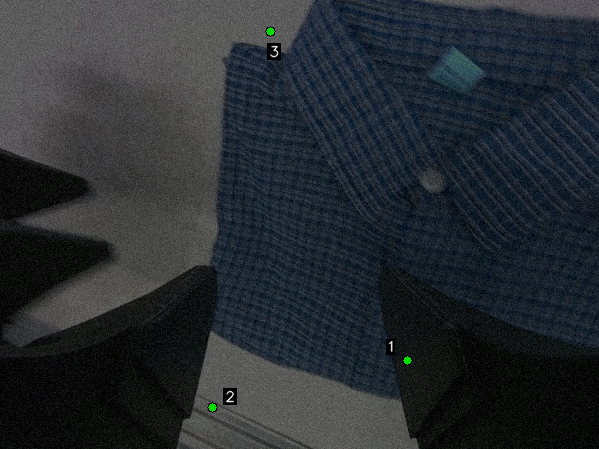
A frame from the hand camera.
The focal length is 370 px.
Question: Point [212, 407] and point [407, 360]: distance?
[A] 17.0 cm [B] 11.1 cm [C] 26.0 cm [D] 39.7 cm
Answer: C

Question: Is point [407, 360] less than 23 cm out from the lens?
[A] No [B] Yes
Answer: B

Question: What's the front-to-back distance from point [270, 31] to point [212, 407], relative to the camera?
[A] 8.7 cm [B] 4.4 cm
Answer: A

